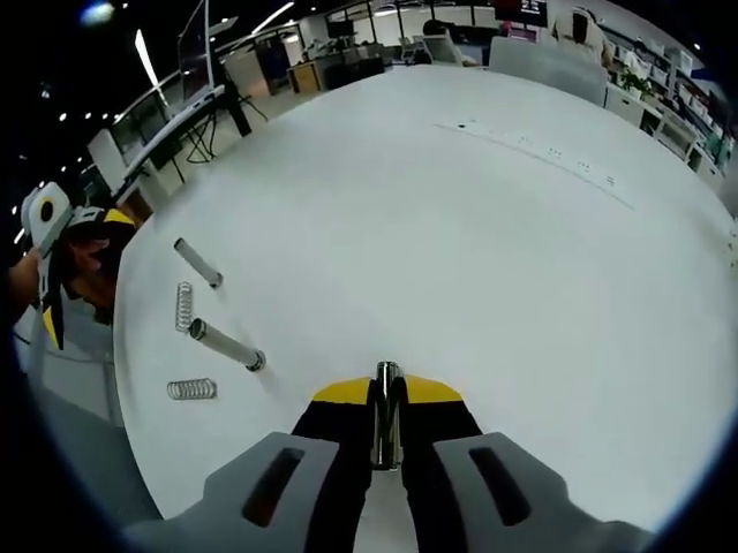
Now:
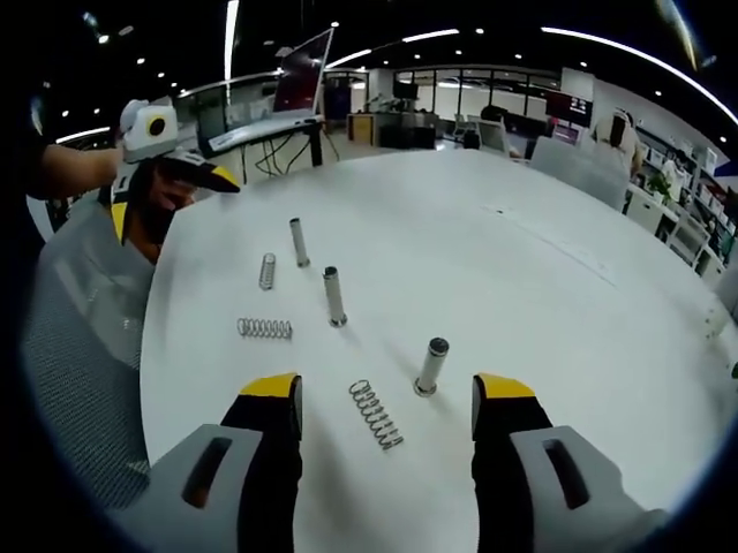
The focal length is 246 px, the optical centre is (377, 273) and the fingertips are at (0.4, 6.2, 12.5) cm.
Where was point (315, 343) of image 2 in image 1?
[238, 395]
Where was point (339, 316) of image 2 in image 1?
[253, 358]
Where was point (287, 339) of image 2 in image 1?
[213, 397]
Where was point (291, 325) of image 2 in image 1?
[212, 380]
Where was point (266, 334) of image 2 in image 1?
[195, 395]
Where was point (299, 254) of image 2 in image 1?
[204, 275]
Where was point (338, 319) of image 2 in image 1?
[253, 363]
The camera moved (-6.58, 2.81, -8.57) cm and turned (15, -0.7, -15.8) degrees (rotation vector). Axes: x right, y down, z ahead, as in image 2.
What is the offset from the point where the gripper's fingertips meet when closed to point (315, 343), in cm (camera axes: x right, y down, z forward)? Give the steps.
In image 1: (238, 395)
Lens distortion: too large to triangulate
Depth ≈ 19.7 cm
Right of the camera ≈ -5.3 cm
Down from the camera ≈ 6.0 cm
From the fingertips = (right, down, depth) - fingertips = (-5.3, 6.0, 19.7) - (0.4, 6.2, 12.5) = (-5.7, -0.2, 7.2) cm
If I closed now, would that point be between the fingertips? no
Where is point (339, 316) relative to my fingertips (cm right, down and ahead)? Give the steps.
In image 1: (253, 358)
Lens distortion: too large to triangulate
Depth ≈ 20.7 cm
Right of the camera = (x - centre x) × depth / focal length = (339 - 377) × 20.7 / 246 = -3.2 cm
Down from the camera = (y - centre y) × depth / focal length = (316 - 273) × 20.7 / 246 = 3.6 cm
From the fingertips = (right, down, depth) - fingertips = (-3.2, 3.6, 20.7) - (0.4, 6.2, 12.5) = (-3.6, -2.6, 8.2) cm
If I closed now, would that point be between the fingertips? no
